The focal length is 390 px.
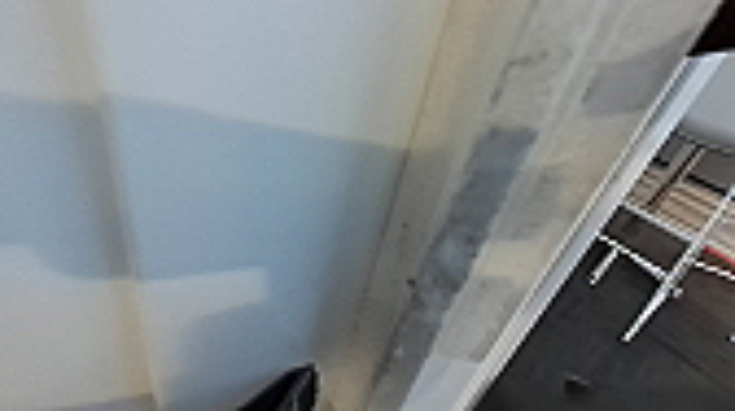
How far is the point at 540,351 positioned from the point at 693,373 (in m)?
0.57

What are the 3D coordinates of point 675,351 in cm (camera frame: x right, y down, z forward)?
(116.0, 50.3, 144.1)

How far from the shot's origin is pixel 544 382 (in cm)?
123.2

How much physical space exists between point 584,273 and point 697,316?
0.47 m

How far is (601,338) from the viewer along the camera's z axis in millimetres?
1425

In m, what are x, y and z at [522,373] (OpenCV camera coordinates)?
(0.511, 0.502, 1.244)

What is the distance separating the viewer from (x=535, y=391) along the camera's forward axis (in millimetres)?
1204

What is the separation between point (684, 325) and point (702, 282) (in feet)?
1.40

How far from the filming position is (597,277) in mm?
1704

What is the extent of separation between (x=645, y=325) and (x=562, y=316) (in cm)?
35.6

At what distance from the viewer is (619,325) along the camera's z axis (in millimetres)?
1497

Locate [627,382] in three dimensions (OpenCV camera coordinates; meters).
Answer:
(0.880, 0.552, 1.291)

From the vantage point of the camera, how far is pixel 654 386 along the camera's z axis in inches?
50.92

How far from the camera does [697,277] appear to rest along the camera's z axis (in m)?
1.86

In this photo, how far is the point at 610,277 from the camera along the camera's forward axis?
1.73 meters

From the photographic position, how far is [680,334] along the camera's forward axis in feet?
4.99
